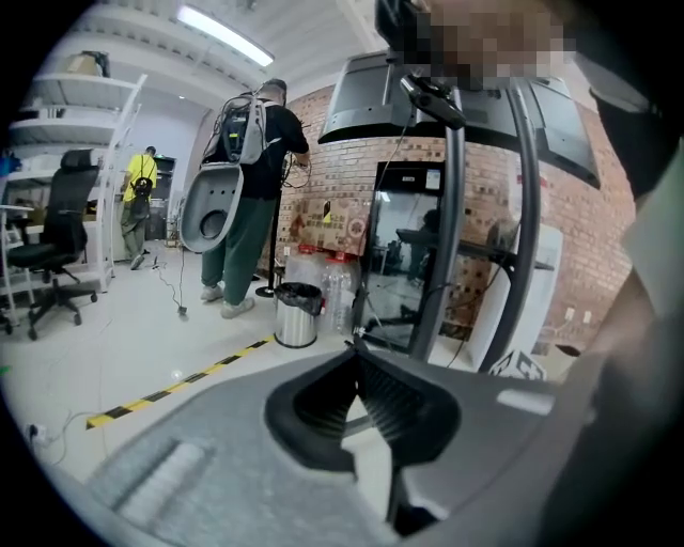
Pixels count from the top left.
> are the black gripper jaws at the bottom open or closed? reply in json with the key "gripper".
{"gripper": "closed"}
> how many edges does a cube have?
12 edges
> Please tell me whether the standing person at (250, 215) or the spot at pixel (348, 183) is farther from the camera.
spot at pixel (348, 183)
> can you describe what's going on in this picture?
it's a fisheye view of a bright indoor workspace with a brick wall, metal shelves and an office chair. two people wearing backpack-style gear are standing with their backs to the camera. there's a grey device with black jaws in the foreground, and a striped line of tape on the pale floor.
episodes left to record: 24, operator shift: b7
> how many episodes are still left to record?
24 episodes
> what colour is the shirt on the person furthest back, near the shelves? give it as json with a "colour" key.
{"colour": "yellow"}
